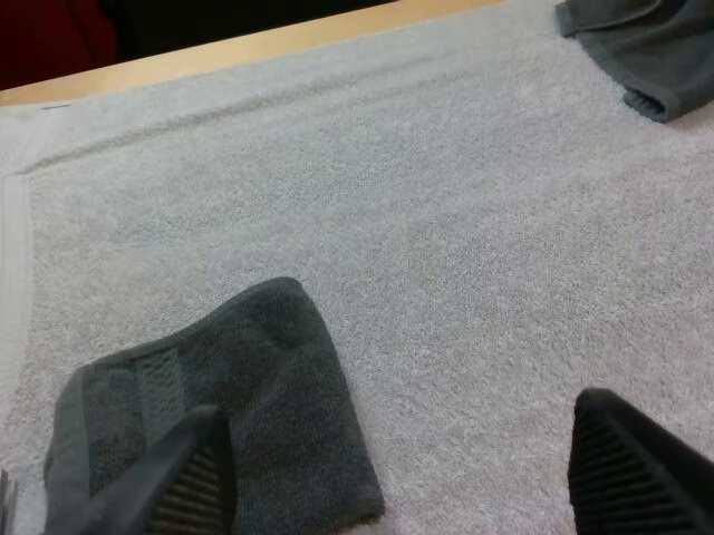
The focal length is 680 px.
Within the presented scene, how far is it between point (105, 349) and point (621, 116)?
0.40 metres

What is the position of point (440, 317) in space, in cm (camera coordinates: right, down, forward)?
(4.1, 2.2, 40.5)

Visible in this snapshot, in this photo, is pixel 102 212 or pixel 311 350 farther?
pixel 102 212

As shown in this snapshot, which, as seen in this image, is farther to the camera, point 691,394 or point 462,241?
point 462,241

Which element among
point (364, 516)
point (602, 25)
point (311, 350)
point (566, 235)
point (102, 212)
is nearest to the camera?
point (364, 516)

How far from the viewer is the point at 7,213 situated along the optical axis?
520mm

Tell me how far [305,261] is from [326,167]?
0.10m

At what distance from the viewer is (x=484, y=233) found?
1.467 ft

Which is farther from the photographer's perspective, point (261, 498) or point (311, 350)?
point (311, 350)

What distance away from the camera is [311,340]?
1.233ft

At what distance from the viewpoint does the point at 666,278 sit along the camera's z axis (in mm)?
403

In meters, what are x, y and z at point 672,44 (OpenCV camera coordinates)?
(0.244, -0.192, 0.556)

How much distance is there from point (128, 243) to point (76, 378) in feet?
0.42

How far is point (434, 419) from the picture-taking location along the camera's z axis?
0.36 m

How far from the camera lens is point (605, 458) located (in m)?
0.09

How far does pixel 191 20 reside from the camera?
1096mm

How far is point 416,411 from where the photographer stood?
0.36m

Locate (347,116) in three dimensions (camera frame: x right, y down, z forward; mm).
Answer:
(-20, -134, 555)

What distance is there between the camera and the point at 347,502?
326 mm

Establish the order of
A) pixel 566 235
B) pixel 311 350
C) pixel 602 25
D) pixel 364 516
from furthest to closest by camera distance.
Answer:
1. pixel 602 25
2. pixel 566 235
3. pixel 311 350
4. pixel 364 516

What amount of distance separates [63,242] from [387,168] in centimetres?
24.0

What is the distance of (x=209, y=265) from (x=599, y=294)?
0.25m

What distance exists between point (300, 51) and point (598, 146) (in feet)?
0.97
